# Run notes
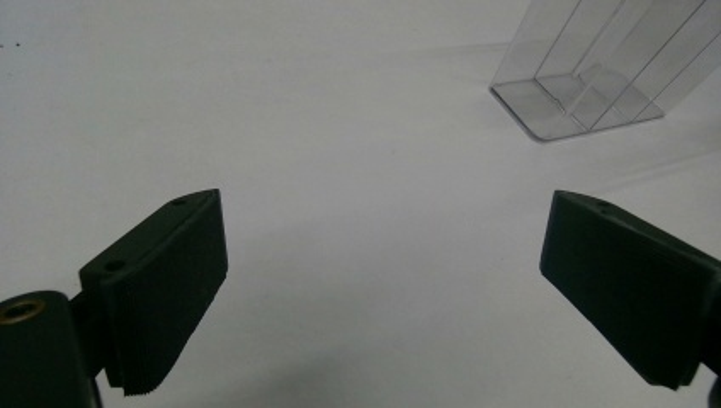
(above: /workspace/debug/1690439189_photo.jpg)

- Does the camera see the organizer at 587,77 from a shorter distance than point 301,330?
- No
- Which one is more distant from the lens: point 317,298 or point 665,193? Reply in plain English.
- Of point 317,298 and point 665,193, the more remote from the camera is point 665,193.
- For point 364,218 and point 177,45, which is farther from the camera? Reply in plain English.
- Ranking point 364,218 and point 177,45 by depth, the farther comes out as point 177,45.
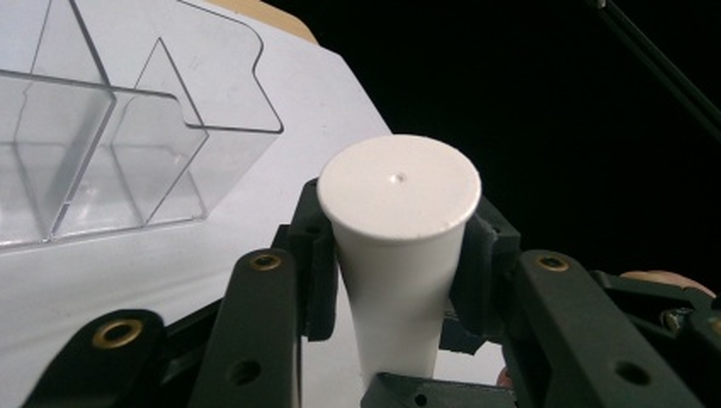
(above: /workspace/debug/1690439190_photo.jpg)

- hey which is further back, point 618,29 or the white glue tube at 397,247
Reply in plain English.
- Measured from the camera, the farther of point 618,29 and the white glue tube at 397,247 is point 618,29.
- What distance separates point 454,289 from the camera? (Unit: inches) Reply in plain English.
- Point 454,289 sits 3.6 in from the camera.
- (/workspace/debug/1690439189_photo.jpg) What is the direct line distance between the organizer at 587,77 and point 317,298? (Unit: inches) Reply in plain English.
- The direct distance between the organizer at 587,77 and point 317,298 works out to 7.4 in.
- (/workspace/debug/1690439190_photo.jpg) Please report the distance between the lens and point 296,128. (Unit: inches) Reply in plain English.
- From where the picture was taken, point 296,128 is about 14.3 in away.
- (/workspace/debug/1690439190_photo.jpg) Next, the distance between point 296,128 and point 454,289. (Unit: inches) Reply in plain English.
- A straight line from point 296,128 to point 454,289 would be 11.8 in long.
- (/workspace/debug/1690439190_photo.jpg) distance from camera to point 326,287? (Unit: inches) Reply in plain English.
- From the lens, point 326,287 is about 3.3 in away.
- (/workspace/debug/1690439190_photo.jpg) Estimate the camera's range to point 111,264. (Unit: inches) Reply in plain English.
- The range from the camera to point 111,264 is 7.1 in.
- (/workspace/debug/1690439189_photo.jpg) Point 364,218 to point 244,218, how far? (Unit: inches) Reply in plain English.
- A straight line from point 364,218 to point 244,218 would be 2.2 in long.
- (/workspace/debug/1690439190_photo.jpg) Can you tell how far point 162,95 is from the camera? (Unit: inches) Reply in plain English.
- Seen from the camera, point 162,95 lies at a depth of 5.0 in.
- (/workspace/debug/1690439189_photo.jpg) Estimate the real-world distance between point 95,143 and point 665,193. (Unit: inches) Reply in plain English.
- The direct distance between point 95,143 and point 665,193 works out to 12.3 in.
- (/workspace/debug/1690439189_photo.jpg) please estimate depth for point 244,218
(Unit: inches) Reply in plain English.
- Looking through the camera, point 244,218 is about 6.5 in away.
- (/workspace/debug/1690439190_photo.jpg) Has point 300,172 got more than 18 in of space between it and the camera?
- No
